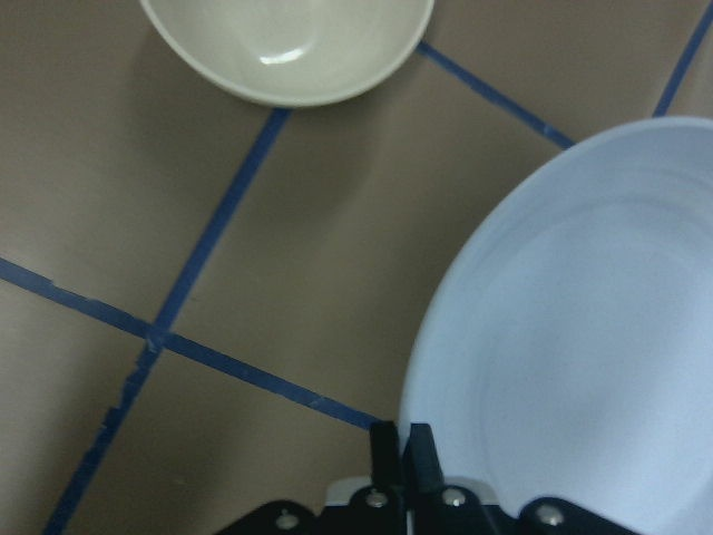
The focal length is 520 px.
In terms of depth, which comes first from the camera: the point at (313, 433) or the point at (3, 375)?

the point at (3, 375)

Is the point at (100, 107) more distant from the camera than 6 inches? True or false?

true

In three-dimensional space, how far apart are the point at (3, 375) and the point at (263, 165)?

around 7.2 inches

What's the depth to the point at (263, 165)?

around 12.2 inches

